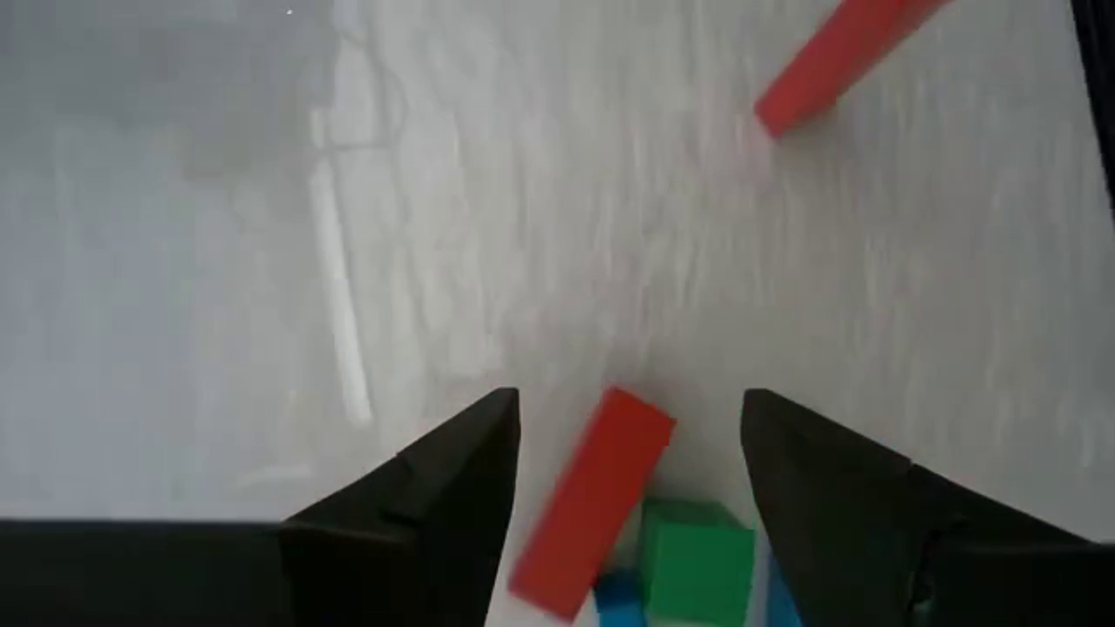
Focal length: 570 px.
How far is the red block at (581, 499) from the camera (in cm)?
18.5
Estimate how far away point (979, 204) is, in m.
0.208
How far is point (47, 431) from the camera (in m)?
0.196
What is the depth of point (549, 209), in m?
0.205
